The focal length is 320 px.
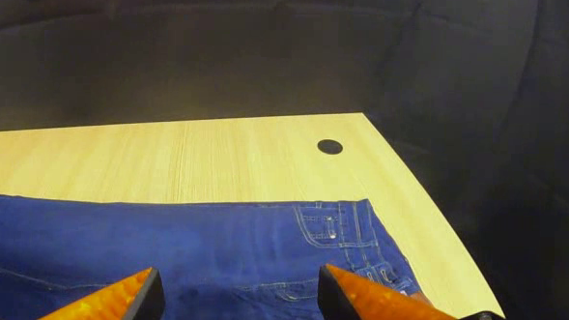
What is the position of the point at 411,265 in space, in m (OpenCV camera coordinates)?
(0.182, 0.167, 0.387)

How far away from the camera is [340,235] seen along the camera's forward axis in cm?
42.8

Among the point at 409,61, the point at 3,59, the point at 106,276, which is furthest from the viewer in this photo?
the point at 409,61

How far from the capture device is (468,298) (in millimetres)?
336

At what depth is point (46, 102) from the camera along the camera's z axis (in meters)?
0.516

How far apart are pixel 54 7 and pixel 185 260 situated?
0.549 metres

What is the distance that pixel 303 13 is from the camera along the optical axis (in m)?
0.521

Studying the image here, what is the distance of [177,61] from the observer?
1.760 ft

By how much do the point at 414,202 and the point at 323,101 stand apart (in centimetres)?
32.1

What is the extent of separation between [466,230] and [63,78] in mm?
1132

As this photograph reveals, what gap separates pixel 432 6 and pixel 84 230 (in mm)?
814

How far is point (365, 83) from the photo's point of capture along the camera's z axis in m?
0.667

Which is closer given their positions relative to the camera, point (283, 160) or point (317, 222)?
point (317, 222)

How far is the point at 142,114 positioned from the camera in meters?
0.606

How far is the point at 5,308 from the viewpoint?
22.0cm

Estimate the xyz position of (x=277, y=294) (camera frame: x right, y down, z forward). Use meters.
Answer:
(-0.002, 0.178, 0.332)

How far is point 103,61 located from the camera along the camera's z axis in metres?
0.496

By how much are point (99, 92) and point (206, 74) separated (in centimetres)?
23.0

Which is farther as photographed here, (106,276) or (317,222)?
(317,222)

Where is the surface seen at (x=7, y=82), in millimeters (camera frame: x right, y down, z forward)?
(-582, -179, 440)

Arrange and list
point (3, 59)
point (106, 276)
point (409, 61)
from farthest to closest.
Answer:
point (409, 61) > point (3, 59) > point (106, 276)

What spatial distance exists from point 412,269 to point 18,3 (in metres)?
0.837
